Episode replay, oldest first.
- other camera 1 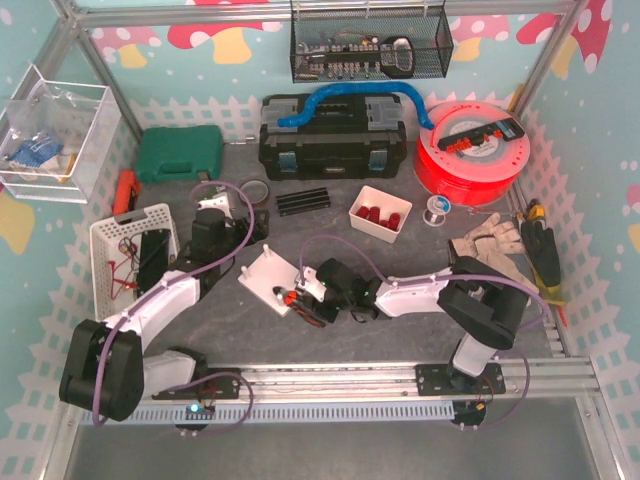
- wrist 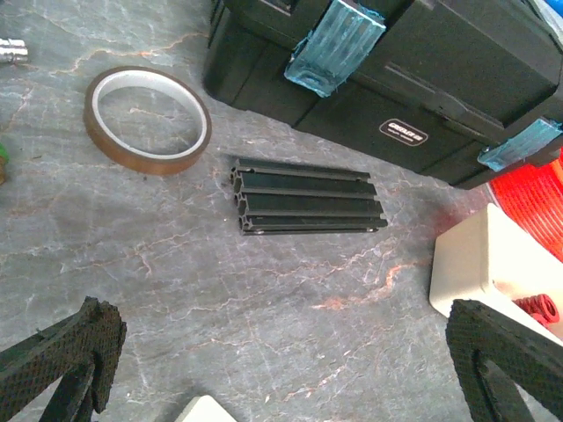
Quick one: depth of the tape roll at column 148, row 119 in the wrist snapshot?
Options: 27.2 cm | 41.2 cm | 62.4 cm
27.2 cm
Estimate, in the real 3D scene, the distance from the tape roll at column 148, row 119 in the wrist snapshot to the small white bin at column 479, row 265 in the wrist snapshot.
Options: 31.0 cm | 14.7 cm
31.0 cm
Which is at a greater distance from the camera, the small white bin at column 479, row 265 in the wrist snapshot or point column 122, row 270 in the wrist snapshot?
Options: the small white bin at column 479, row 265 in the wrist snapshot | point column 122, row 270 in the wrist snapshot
the small white bin at column 479, row 265 in the wrist snapshot
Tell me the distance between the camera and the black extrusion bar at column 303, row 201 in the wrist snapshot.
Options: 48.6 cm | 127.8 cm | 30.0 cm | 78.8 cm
30.0 cm
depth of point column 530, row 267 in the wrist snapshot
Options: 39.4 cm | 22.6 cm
39.4 cm
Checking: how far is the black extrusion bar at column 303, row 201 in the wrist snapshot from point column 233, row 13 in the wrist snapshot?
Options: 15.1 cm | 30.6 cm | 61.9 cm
15.1 cm
